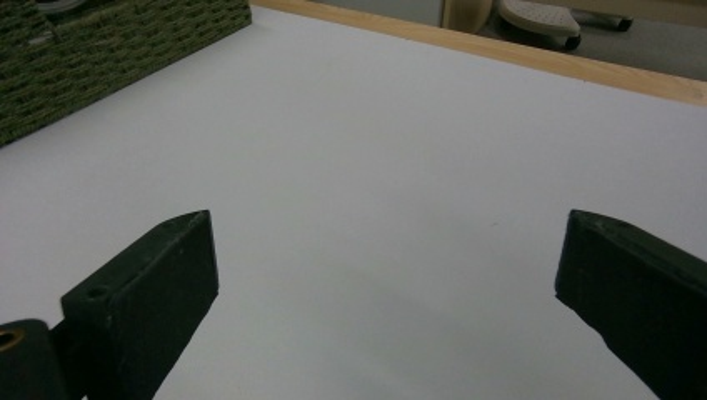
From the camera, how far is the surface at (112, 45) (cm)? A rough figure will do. About 37 cm.
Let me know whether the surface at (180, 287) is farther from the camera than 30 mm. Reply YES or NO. YES.
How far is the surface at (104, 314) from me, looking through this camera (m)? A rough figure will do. About 0.06 m.
